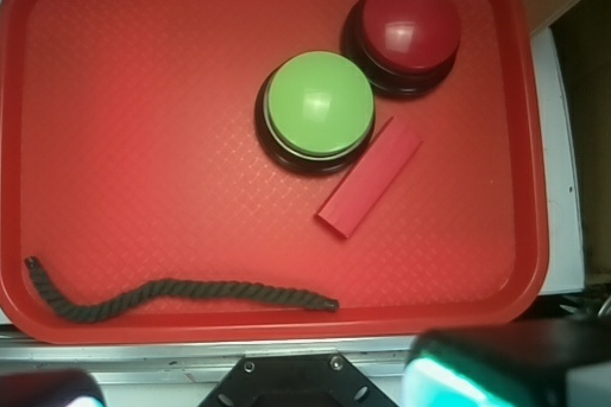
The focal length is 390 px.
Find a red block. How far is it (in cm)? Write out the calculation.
Location: (370, 177)
Opposite edges: (331, 227), (409, 127)
Size in pixels = √((409 - 331)² + (227 - 127)²) = 127 px
True size ≈ 9.7 cm
Depth = focal length · true size / size in pixels = 390 · 9.7 / 127 = 29.8 cm
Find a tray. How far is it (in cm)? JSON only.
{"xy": [137, 140], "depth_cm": 30.6}
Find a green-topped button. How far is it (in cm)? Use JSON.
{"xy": [317, 105], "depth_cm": 27.2}
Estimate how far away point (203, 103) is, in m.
0.308
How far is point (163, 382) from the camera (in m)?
0.305
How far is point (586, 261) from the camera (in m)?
0.311
